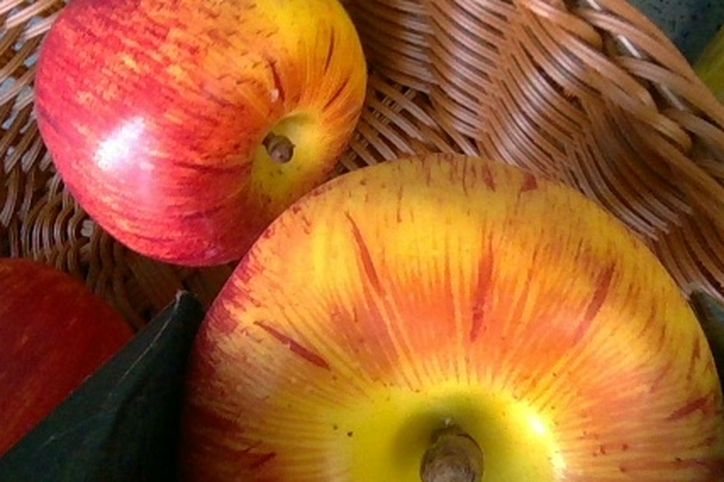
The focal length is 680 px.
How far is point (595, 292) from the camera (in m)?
0.074
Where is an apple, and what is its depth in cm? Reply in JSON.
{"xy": [450, 372], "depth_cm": 7.3}
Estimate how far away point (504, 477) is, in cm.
7.4
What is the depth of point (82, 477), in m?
0.064
